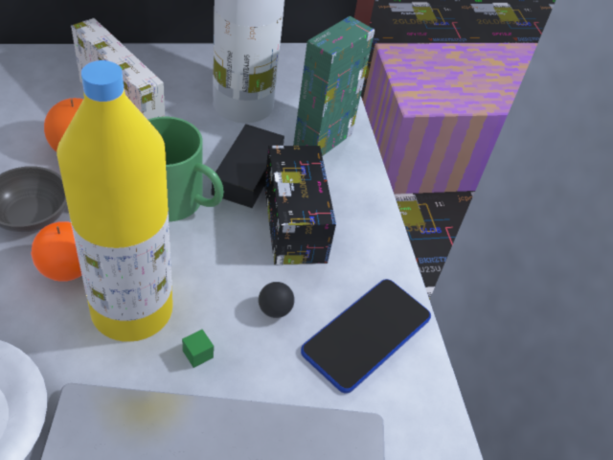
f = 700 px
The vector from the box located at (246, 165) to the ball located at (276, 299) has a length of 21 centimeters.
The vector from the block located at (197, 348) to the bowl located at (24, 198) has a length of 31 centimeters.
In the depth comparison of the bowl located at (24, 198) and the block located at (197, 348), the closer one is the block.
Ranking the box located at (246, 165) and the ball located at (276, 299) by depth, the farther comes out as the box.
